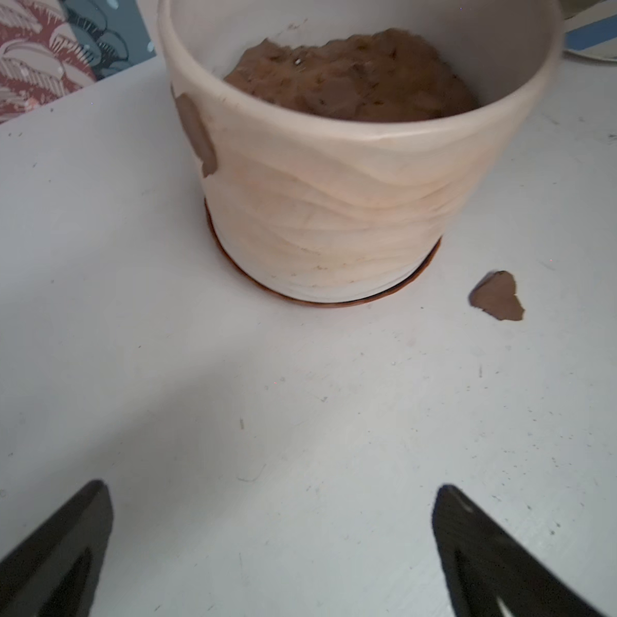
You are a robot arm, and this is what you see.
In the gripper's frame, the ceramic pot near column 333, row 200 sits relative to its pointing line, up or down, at 55 mm up.
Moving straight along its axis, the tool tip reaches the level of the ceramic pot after 99 mm.
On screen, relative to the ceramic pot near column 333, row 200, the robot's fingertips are lower.
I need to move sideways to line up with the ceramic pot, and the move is 27 mm to the right.
